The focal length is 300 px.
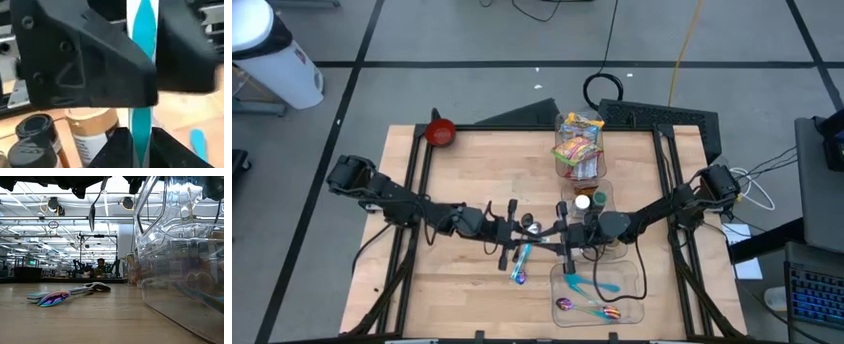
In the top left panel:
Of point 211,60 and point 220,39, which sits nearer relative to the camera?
point 211,60

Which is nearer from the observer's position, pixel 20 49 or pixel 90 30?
pixel 90 30

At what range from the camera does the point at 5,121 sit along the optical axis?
0.564 metres

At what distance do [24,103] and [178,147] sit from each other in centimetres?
51.7

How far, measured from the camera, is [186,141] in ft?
1.371

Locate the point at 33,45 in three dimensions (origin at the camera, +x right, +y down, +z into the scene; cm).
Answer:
(-3.3, -1.6, 12.3)

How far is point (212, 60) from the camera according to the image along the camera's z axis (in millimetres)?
79

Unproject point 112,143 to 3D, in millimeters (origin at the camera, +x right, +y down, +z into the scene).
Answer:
(0, 18, 90)

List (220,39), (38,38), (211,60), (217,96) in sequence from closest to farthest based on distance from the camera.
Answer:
(211,60) → (38,38) → (220,39) → (217,96)

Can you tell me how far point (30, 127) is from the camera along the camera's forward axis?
12.99 inches

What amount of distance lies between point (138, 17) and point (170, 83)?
0.030m

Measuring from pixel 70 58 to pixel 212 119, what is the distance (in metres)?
0.372

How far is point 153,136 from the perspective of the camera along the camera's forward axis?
95 millimetres

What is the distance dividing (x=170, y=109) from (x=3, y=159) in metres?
0.278

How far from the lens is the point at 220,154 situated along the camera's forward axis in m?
0.384

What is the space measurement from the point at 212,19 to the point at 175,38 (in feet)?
0.249

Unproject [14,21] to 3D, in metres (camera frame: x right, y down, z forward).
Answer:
(-0.039, -0.025, 0.119)

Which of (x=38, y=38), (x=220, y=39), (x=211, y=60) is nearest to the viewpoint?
(x=211, y=60)

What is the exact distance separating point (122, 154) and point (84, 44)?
0.037 m

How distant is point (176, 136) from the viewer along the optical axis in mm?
432

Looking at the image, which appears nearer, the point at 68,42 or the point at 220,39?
the point at 68,42

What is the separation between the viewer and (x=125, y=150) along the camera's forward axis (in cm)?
8.4

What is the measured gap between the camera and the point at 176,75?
9.9 centimetres
